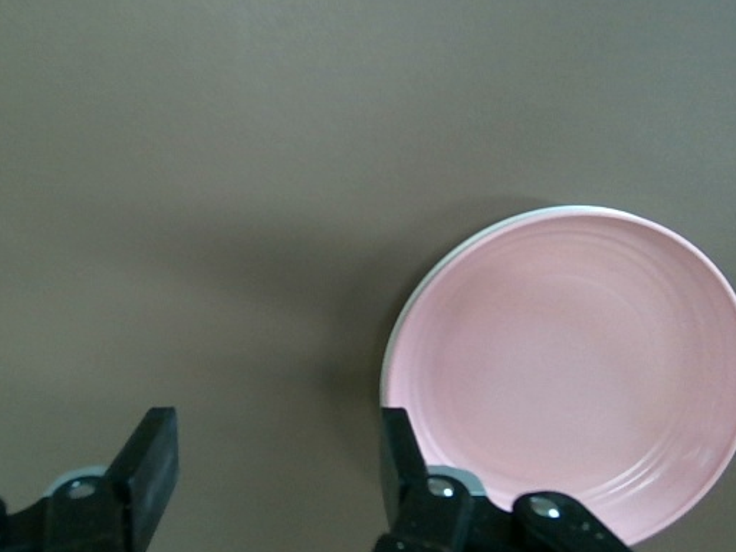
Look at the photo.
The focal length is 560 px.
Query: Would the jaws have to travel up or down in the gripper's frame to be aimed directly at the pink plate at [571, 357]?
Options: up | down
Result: down
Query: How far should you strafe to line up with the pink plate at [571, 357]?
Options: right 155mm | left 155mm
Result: right 155mm
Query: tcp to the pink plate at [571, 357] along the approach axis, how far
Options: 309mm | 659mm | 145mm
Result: 145mm
